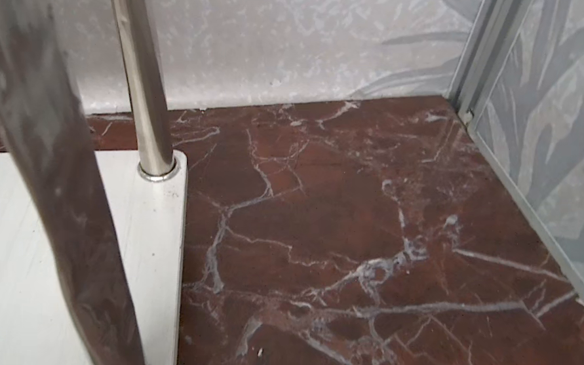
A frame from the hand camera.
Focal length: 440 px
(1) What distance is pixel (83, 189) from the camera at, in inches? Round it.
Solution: 5 inches
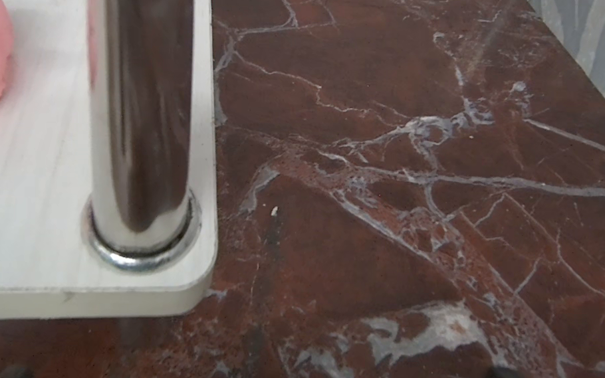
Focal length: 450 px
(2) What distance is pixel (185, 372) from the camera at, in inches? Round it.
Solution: 7 inches
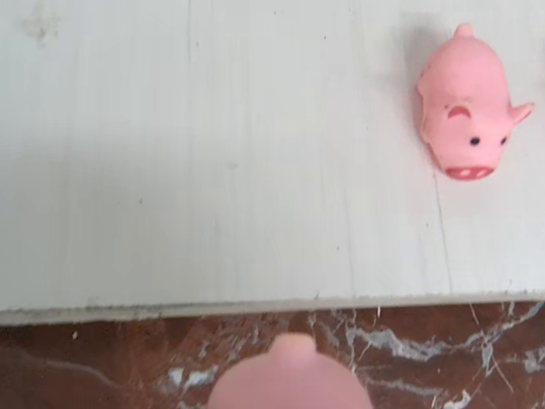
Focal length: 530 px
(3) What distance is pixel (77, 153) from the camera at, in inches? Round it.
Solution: 7 inches
